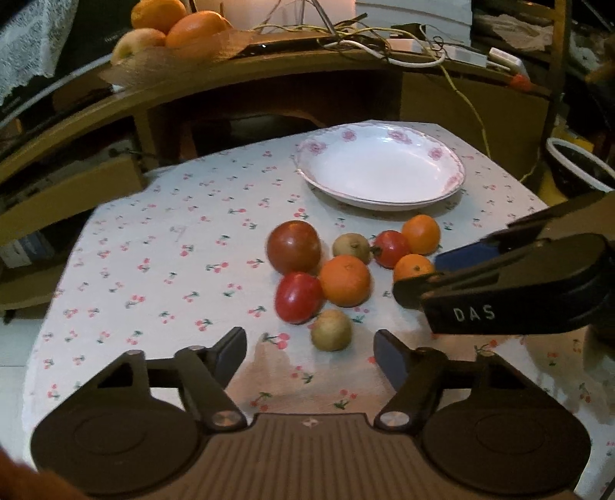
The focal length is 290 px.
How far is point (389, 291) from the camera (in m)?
0.203
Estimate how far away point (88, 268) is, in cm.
23.5
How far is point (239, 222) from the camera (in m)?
0.267
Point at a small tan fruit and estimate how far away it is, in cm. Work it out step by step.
Location: (331, 329)
Edges: (310, 330), (353, 330)
Size in the image = 353 - 310 = 43 px
True size ≈ 2.6 cm
Distance from the camera = focal length × true size / size in the image = 290 × 2.6 / 43 = 17.5 cm
